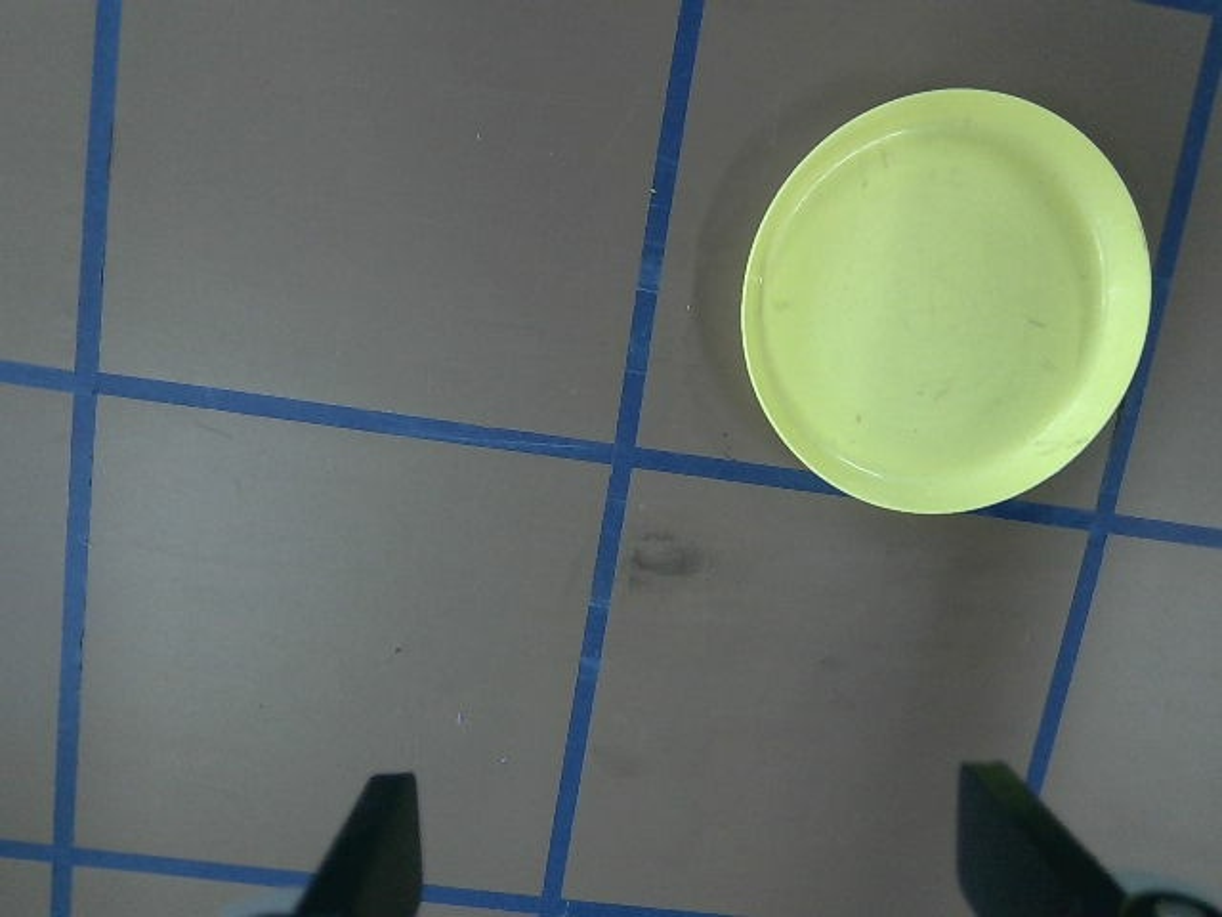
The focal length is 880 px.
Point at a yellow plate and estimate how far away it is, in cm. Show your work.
Location: (948, 281)
Edge pixels: (946, 90), (946, 511)
Apparent span = 511 - 90 = 421 px
Real span ≈ 18.6 cm
Distance from the camera = focal length · real span / apparent span = 880 · 18.6 / 421 = 38.9 cm
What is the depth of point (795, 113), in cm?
38.8
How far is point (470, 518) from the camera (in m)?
0.415
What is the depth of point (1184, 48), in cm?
39.1
